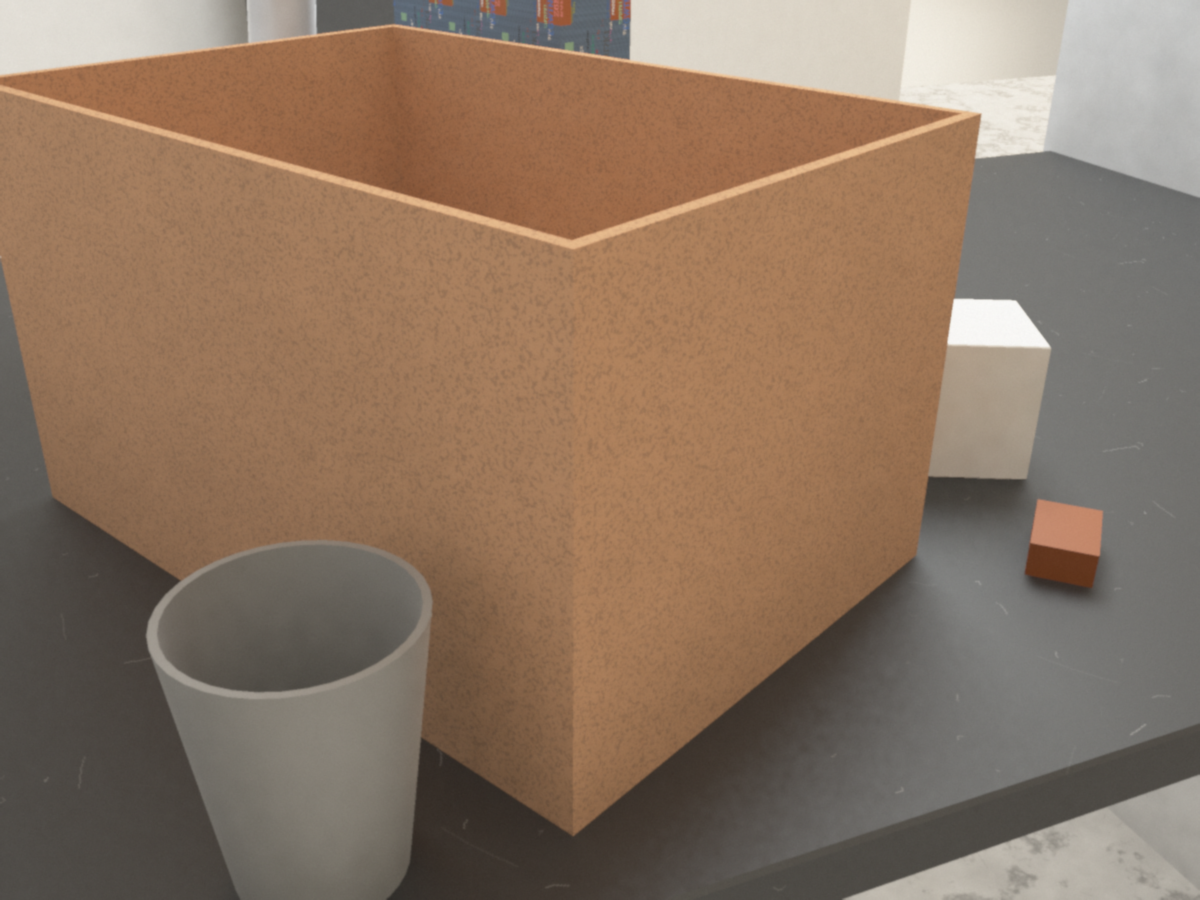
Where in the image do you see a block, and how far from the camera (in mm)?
(1064, 543), 596 mm

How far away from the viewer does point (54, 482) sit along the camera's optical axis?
656 millimetres

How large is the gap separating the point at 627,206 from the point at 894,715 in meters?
0.306

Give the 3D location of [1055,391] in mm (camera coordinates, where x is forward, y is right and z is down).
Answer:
(805, 300, -38)

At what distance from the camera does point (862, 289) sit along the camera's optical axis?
19.16 inches

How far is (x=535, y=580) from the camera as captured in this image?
407 millimetres

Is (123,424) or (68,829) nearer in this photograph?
(68,829)

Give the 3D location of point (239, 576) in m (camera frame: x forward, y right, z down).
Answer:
(0.415, -0.122, 0.043)

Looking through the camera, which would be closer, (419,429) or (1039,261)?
(419,429)

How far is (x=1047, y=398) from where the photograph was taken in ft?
2.608

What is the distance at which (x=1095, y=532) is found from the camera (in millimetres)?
606

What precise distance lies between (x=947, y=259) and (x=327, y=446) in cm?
28.0

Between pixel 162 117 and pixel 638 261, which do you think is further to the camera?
pixel 162 117

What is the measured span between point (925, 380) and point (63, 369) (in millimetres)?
414

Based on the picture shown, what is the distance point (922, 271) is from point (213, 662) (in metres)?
0.326

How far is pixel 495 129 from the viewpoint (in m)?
0.707

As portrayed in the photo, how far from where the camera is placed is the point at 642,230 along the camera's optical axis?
36.6 centimetres

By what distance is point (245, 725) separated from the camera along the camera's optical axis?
1.156ft
